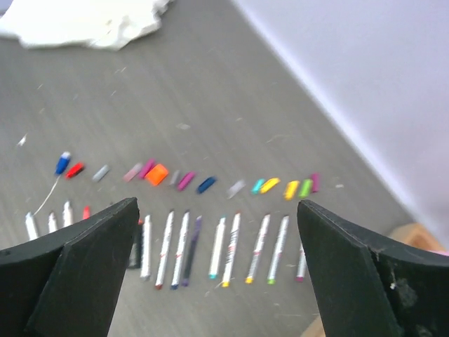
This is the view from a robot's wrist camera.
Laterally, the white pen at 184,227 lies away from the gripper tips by 6 cm to the left.
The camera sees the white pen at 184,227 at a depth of 49 cm.
